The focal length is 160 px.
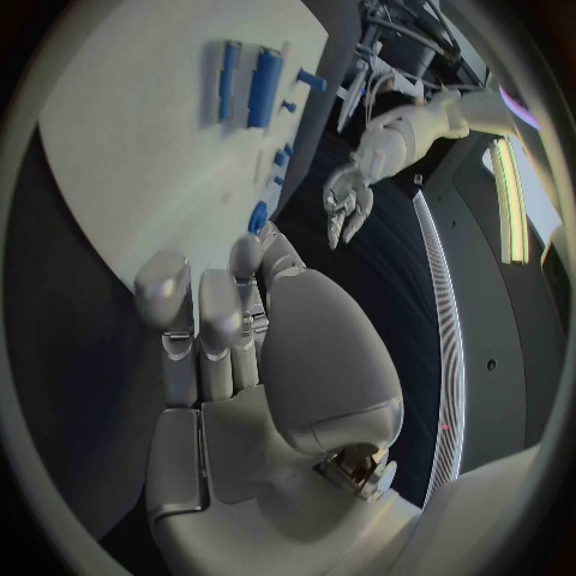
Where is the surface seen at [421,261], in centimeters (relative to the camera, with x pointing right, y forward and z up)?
(165.0, 150.4, 25.1)

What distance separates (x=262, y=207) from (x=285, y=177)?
15.7 cm

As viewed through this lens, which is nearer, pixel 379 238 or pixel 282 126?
pixel 282 126

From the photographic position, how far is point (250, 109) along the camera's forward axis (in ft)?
0.372

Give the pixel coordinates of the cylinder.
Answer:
[264,85]

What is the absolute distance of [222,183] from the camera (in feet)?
0.551

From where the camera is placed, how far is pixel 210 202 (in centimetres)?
16.5

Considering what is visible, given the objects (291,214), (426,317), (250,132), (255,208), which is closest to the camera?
(250,132)

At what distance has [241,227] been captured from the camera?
0.293 metres

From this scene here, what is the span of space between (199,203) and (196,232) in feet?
0.095

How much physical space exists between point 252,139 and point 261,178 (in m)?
0.089

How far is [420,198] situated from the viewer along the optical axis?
2.041 m

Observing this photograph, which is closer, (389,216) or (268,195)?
(268,195)

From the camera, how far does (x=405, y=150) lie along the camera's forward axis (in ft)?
0.770

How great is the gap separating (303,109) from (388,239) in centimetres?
138.1

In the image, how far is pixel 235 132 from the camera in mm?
139

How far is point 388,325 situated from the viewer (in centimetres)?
91.7

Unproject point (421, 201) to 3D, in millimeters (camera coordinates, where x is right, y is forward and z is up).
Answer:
(2367, 2015, 1184)
